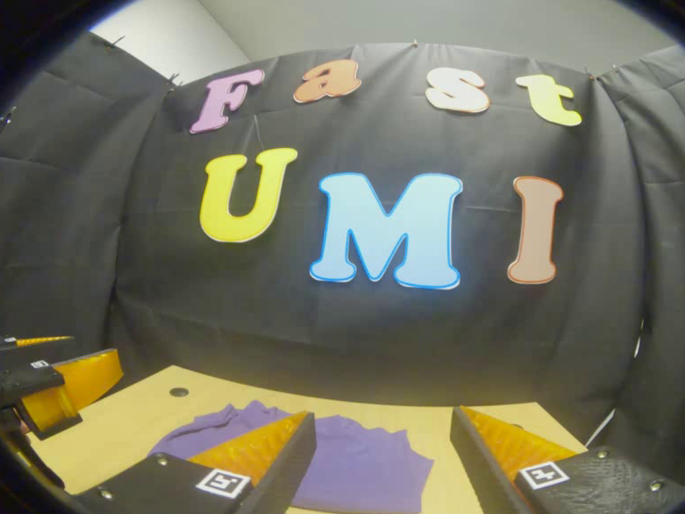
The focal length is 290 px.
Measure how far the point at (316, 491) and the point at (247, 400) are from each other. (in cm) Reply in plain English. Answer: The point at (316, 491) and the point at (247, 400) sit about 36.6 centimetres from each other.
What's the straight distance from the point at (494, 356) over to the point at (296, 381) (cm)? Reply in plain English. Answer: A string stretched from the point at (494, 356) to the point at (296, 381) would measure 51.0 centimetres.
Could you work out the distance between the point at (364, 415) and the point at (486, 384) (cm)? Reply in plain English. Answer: The point at (364, 415) and the point at (486, 384) are 32.0 centimetres apart.
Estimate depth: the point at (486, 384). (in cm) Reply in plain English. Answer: Relative to the camera, the point at (486, 384) sits at a depth of 57.9 centimetres.
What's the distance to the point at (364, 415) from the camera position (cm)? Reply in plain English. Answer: The point at (364, 415) is at a depth of 55.7 centimetres.
